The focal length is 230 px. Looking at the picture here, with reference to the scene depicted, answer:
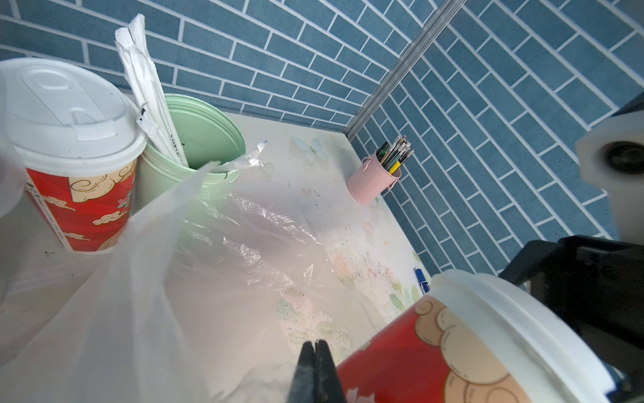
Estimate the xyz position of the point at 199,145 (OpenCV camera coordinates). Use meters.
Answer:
(-0.150, -0.086, 0.293)

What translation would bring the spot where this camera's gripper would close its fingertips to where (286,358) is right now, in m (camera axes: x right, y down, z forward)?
(-0.040, 0.141, 0.230)

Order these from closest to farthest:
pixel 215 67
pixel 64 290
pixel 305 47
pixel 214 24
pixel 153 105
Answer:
pixel 153 105, pixel 64 290, pixel 214 24, pixel 215 67, pixel 305 47

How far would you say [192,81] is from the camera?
1.514 feet

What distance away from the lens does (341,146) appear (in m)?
0.751

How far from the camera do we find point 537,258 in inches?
5.67

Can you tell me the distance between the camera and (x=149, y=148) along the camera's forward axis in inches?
7.90

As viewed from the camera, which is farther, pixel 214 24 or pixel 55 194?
pixel 214 24

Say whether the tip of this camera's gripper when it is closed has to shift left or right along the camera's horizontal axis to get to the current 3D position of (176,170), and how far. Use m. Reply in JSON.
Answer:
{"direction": "left", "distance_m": 0.131}

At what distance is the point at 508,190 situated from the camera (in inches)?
22.08

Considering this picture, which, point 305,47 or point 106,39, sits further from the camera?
point 305,47

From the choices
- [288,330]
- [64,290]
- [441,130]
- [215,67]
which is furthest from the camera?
[441,130]

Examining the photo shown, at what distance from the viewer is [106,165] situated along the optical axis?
162mm

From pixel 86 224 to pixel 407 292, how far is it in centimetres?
59.5

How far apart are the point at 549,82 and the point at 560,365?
2.237 feet

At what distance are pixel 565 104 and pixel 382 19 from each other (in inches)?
17.09

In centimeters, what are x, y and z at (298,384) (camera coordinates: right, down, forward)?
(-0.5, 4.8, 6.9)

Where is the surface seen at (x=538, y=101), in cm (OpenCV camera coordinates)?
(50.1, -24.1, 50.4)

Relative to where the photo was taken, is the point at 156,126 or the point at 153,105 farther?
the point at 153,105

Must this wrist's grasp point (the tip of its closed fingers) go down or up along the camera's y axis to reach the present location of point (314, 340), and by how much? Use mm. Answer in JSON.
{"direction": "down", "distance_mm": 135}

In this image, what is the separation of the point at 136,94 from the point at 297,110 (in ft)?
1.671

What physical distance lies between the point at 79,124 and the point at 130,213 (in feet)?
0.417

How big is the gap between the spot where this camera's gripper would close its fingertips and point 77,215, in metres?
0.231

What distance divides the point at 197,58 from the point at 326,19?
28.1 centimetres

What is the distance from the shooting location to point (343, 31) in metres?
0.525

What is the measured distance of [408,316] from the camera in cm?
10.2

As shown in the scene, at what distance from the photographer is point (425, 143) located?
2.254 feet
